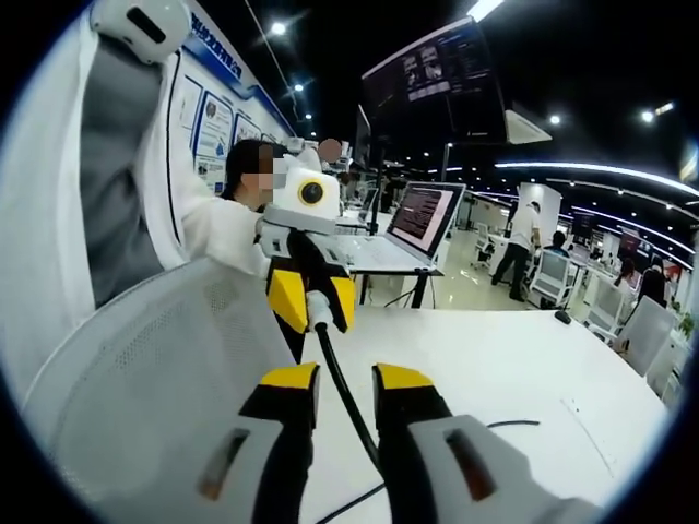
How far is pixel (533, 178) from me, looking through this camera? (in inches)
148.8 inches
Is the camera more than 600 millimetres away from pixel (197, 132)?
yes
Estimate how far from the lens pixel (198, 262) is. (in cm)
23.2 centimetres
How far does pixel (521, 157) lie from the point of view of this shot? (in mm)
3185 millimetres
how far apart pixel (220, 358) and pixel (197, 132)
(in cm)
205.7 centimetres
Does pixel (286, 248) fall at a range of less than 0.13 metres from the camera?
no
